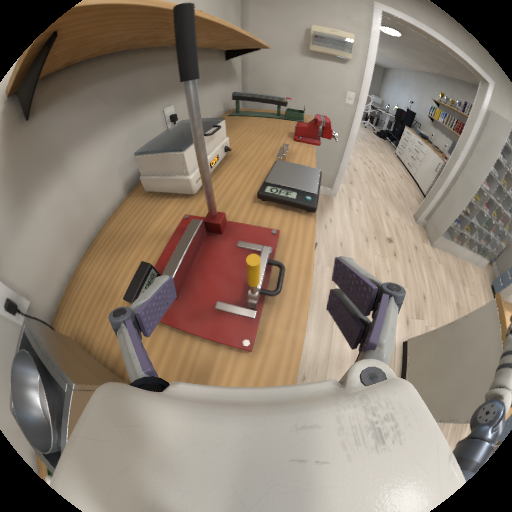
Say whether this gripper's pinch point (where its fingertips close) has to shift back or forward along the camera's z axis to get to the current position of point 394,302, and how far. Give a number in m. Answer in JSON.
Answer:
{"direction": "back", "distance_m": 0.060}

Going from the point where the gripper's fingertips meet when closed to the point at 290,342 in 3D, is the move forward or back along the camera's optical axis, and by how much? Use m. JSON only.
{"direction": "forward", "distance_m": 0.164}

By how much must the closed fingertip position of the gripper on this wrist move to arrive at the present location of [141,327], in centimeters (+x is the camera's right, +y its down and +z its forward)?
(-6.1, 1.7, -4.4)

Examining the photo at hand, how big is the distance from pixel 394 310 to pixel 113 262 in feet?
1.715

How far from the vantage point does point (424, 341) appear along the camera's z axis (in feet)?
2.574

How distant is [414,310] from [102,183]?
2.123m

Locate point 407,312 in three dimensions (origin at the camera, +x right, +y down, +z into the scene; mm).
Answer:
(1284, 479, 1162)

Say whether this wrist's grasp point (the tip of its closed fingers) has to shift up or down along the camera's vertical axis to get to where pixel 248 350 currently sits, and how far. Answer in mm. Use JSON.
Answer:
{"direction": "down", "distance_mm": 129}

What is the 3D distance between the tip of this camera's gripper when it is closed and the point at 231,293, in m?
0.208

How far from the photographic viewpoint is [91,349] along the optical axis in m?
0.254

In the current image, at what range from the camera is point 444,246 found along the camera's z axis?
1.463 m

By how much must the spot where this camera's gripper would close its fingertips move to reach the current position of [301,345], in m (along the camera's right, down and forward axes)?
(0.081, 0.131, 0.161)

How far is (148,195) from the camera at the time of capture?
51.2 centimetres

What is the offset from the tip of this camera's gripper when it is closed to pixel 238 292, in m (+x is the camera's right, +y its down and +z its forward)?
(-0.029, 0.043, 0.201)

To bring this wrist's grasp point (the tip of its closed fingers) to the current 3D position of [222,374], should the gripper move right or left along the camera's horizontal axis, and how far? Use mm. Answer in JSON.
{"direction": "left", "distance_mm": 53}

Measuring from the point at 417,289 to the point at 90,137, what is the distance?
2300mm

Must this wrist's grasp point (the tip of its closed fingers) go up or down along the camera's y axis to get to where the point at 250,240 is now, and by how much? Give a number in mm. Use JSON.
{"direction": "up", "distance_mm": 55}

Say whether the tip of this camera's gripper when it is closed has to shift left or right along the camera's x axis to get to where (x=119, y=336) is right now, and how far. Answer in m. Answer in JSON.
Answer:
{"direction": "left", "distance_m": 0.064}

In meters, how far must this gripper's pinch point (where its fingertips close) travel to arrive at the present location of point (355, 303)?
0.069

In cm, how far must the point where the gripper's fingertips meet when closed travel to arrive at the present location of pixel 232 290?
21.0
